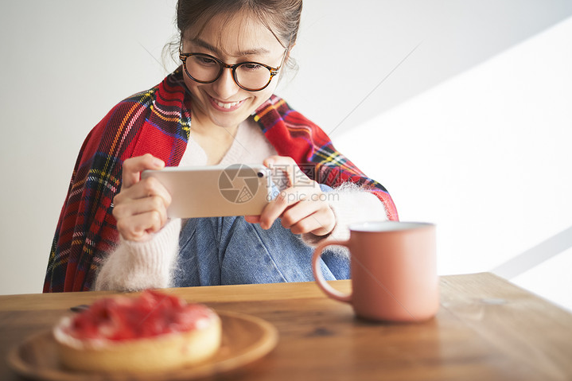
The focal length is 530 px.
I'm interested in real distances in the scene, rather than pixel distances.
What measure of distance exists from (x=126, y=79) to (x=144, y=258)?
159 cm

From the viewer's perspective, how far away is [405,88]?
99.0 inches

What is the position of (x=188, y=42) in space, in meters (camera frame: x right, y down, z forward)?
(-0.22, -0.34, 1.21)

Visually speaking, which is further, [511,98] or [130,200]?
[511,98]

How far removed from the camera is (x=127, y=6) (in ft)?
7.46

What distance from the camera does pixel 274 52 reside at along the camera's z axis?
1225 mm

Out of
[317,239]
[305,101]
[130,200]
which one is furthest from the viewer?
[305,101]

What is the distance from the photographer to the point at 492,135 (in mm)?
2565

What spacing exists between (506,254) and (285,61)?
1.77 metres

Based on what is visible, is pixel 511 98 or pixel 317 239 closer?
pixel 317 239

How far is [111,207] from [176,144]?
23cm

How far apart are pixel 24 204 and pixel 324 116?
4.56 feet

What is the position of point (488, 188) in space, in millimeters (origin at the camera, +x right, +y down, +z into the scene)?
(982, -12, 2586)

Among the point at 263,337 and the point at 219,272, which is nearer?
the point at 263,337

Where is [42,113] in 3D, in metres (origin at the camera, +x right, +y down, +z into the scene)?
(-1.05, -0.33, 2.27)

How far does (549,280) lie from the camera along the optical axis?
2.62m

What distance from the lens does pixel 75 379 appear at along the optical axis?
1.25 feet

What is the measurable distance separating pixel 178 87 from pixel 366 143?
132cm

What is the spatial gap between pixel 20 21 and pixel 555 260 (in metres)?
2.69

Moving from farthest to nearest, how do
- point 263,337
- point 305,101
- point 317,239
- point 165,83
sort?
point 305,101 → point 165,83 → point 317,239 → point 263,337

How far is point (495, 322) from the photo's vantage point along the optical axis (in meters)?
0.58

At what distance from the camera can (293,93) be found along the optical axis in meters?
2.47

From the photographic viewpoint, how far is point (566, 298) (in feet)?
8.66
